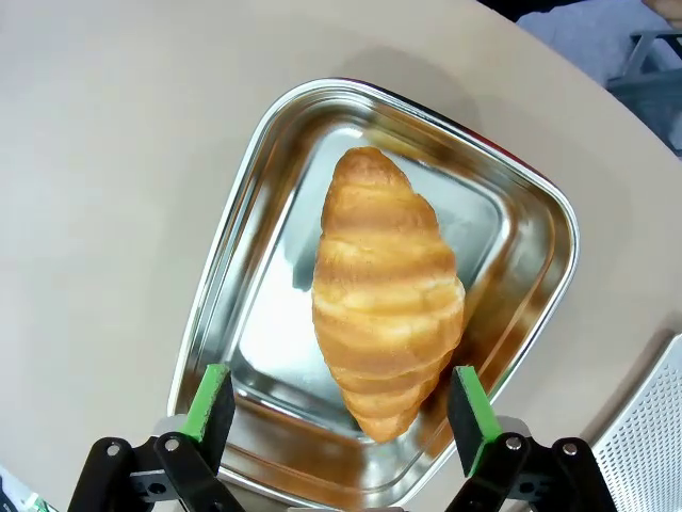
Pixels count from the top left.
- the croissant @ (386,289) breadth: 6.4 centimeters.
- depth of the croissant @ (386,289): 14.6 centimeters.
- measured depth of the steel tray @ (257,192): 14.3 centimeters.
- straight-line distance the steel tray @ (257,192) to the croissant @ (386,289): 6.2 centimeters.
